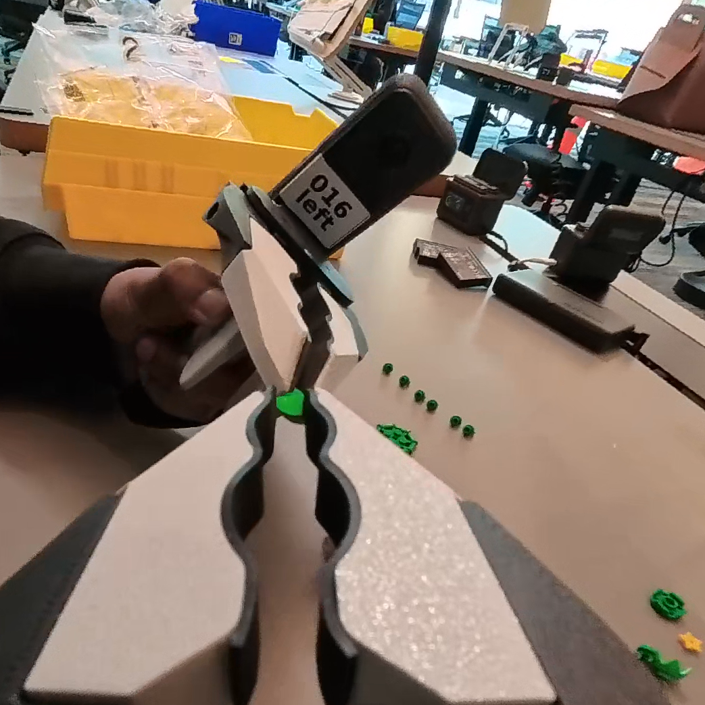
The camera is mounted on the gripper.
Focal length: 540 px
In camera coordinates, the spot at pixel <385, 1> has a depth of 486.4 cm.
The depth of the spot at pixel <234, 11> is 190.0 cm.
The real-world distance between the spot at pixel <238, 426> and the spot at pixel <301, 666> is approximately 14.7 cm.
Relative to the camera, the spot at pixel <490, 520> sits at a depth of 9.0 cm.
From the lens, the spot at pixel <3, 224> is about 30.7 cm away.
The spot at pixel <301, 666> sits 20.4 cm from the camera.
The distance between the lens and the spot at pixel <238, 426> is 10.9 cm.
